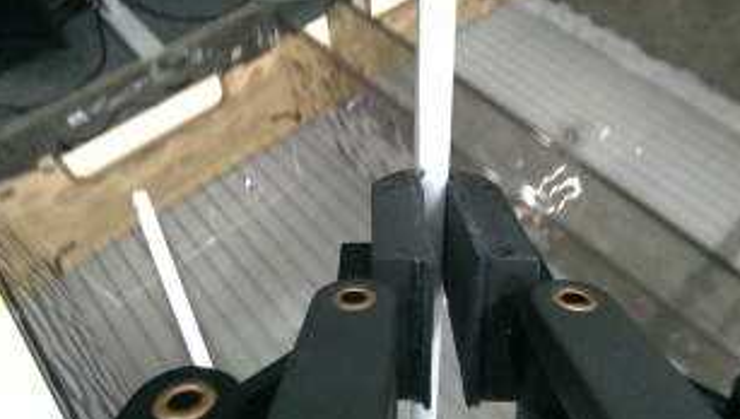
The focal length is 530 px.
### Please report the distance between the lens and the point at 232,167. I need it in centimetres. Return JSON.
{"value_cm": 29.5}

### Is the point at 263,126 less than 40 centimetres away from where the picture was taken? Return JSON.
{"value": true}

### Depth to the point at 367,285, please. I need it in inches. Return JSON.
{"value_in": 2.9}

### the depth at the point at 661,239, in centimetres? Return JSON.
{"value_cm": 18.2}

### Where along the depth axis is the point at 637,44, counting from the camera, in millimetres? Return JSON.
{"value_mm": 324}

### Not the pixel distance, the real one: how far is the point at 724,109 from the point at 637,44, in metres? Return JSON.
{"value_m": 0.065}

